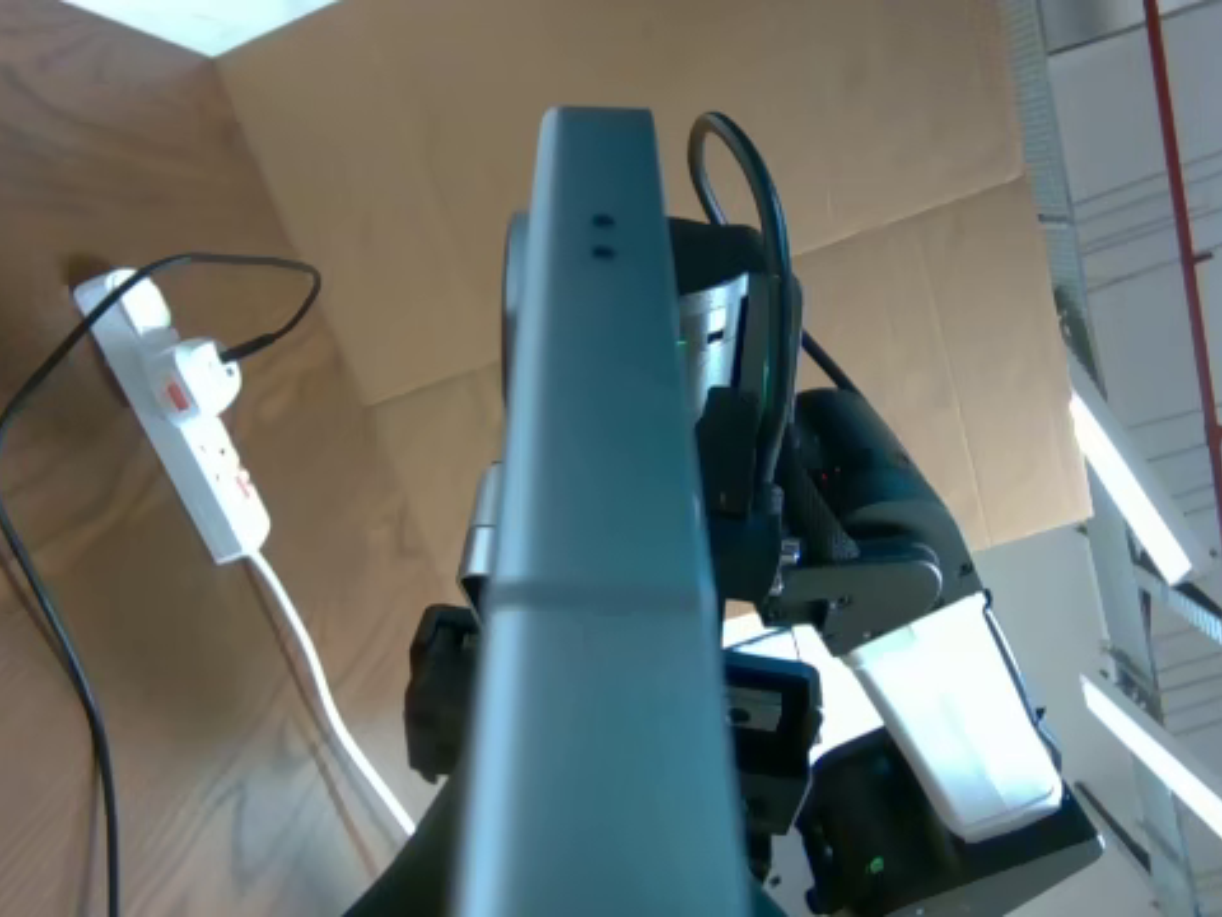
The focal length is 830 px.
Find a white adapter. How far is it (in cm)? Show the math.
Position in the image: (182, 383)
Endpoints: (132, 289), (264, 536)
Size in pixels = √((264 − 132)² + (536 − 289)²) = 280 px
True size ≈ 19.1 cm
Depth = focal length × true size ÷ size in pixels = 830 × 19.1 ÷ 280 = 56.6 cm
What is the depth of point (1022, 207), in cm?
87.2
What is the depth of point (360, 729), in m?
0.710
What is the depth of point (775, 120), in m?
0.860
